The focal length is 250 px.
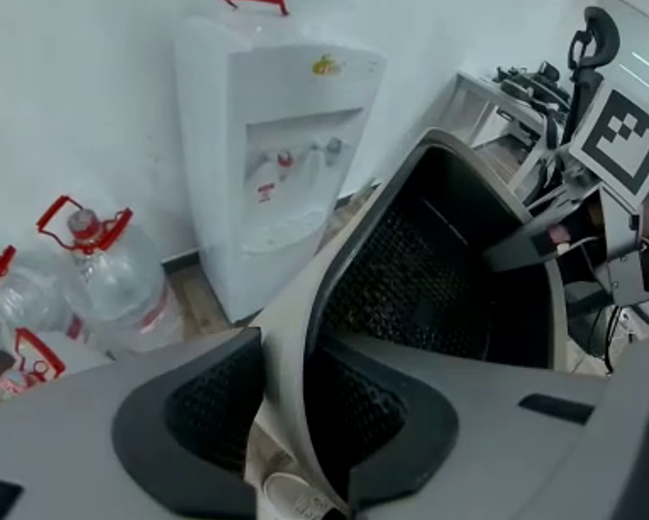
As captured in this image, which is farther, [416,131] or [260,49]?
[416,131]

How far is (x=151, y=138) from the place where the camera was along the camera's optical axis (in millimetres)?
456

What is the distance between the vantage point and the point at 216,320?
0.853 meters

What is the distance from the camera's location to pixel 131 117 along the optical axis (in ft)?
1.275

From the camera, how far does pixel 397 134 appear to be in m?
1.164

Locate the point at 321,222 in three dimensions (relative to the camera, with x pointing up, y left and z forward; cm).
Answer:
(9.2, 0.7, 63.5)

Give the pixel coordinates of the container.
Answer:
(434, 256)

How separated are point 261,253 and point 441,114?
1.390m

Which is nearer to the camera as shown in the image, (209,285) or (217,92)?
(217,92)

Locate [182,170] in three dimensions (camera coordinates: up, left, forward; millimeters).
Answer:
(229, 376, 578)

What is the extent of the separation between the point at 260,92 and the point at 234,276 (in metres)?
0.453

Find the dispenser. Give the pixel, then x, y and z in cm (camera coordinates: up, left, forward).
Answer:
(271, 148), at (17.9, 8.2, 37.7)

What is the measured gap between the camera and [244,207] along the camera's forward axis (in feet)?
1.519

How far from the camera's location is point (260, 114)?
28.9cm

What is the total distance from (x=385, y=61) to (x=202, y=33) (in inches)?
11.83

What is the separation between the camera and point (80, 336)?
515 mm

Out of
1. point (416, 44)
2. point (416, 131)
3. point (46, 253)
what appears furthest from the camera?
point (416, 131)

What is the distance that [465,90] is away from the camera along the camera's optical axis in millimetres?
1151

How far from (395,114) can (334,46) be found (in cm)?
88.7
